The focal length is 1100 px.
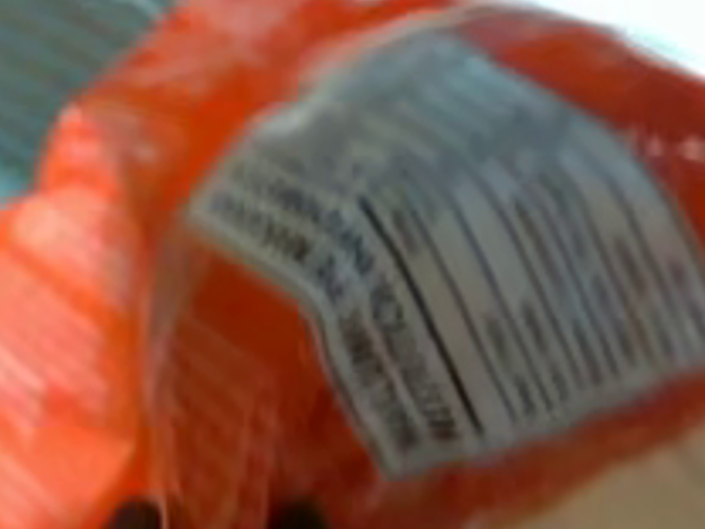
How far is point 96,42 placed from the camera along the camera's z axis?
18.36 inches

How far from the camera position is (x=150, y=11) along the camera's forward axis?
0.440m

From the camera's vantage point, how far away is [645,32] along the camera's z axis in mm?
559

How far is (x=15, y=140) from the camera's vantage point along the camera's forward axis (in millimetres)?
548

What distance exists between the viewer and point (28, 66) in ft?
1.635

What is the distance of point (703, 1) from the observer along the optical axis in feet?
1.748
